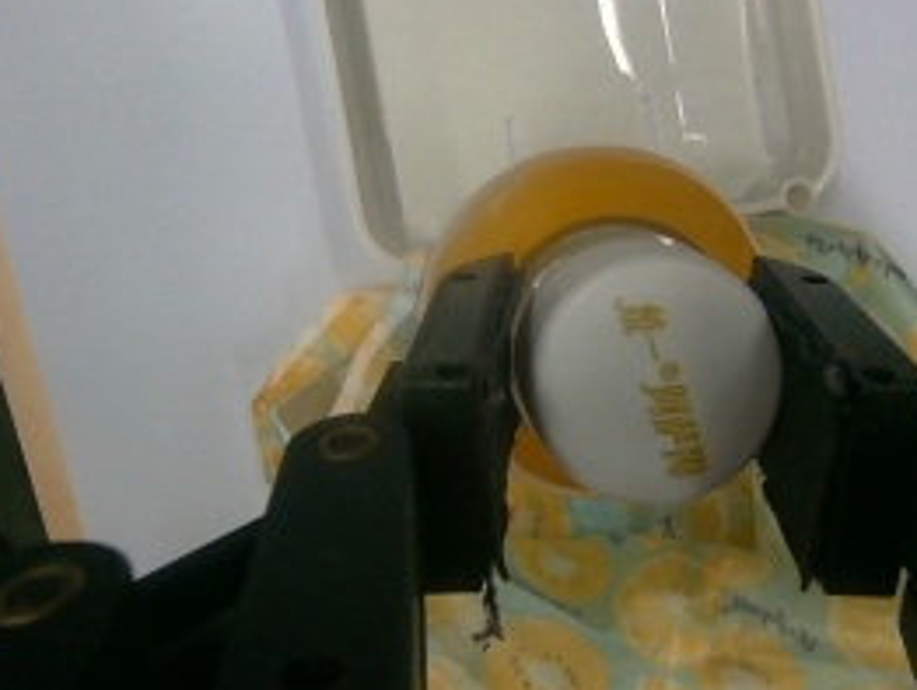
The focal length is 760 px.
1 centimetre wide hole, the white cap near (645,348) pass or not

no

